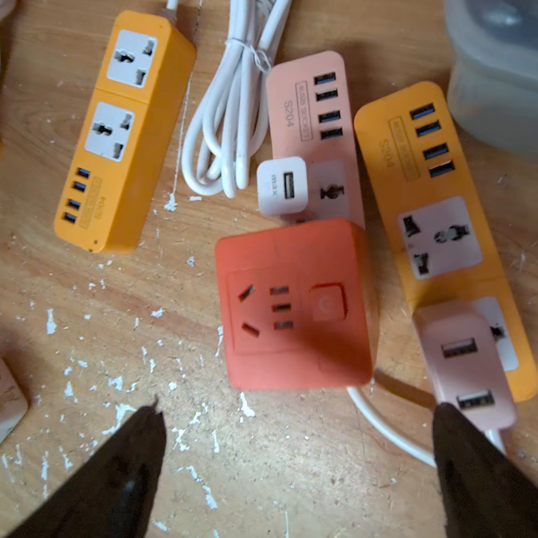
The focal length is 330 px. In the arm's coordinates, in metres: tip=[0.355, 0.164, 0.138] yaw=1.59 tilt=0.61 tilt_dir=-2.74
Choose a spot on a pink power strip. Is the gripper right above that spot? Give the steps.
Pink power strip: pixel (306, 84)
Going straight down, the gripper lands at: (318, 385)
Error right in the image: about -0.019 m
Error up in the image: about 0.142 m
Image right, in the arm's axes = (cos(yaw), sin(yaw)) = (cos(1.59), sin(1.59)) = (-0.019, 1.000)
Image up, in the arm's axes = (-sin(yaw), cos(yaw)) = (-1.000, -0.019)
Move = error right * image right + error up * image up = -0.019 * (-0.019, 1.000) + 0.142 * (-1.000, -0.019) = (-0.142, -0.022) m
Goal = tip + move = (0.355, 0.164) + (-0.142, -0.022) = (0.213, 0.142) m
Length of the move = sqrt((-0.142)^2 + (-0.022)^2) = 0.144 m
Lined up (within 0.02 m)? 0.144 >= 0.02, so no
